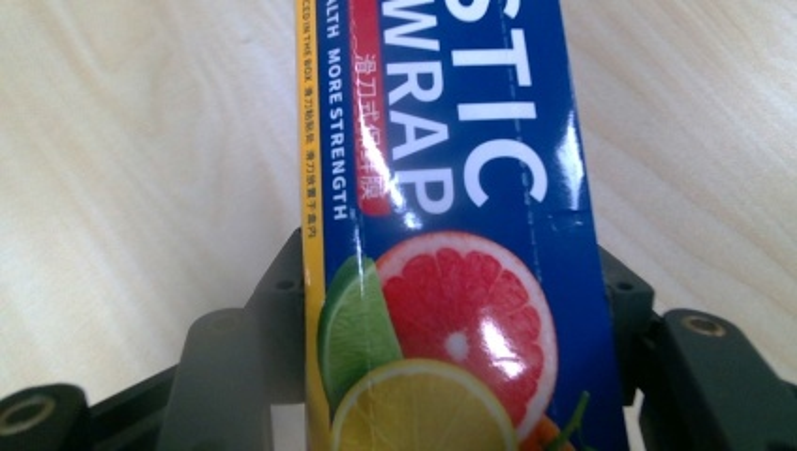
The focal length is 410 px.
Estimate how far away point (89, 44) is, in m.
0.148
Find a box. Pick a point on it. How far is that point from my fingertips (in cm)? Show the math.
Where the fingertips would meet: at (430, 249), depth ~ 11.2 cm
Box: at (452, 170), depth ~ 6.2 cm
Forward = object depth - fingertip depth = 6.2 - 11.2 = -5.0 cm
Right of the fingertips ~ -0.1 cm
Down from the fingertips ~ -1.5 cm
Distance = sqrt(forward**2 + right**2 + down**2) = sqrt((-5.0)**2 + (-0.1)**2 + (-1.5)**2) = 5.2 cm
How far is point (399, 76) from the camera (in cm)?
6.5
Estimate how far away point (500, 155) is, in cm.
6.3
